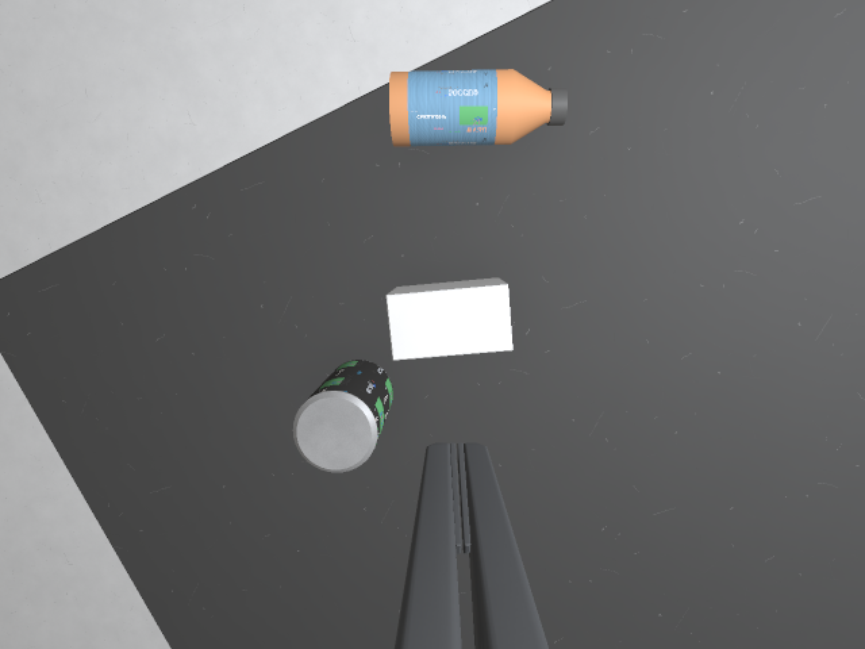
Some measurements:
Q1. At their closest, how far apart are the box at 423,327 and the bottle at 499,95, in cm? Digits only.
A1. 11.7

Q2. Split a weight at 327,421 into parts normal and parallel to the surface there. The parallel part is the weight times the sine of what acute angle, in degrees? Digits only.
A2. 0

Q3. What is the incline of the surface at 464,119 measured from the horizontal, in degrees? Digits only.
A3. 30

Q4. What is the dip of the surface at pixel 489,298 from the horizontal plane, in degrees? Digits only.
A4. 0

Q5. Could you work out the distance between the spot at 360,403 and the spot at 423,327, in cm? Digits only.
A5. 7.7

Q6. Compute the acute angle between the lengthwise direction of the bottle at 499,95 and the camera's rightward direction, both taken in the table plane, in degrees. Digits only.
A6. 1

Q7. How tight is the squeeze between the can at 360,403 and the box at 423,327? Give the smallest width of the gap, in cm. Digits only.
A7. 3.3

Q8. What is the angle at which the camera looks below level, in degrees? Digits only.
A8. 81

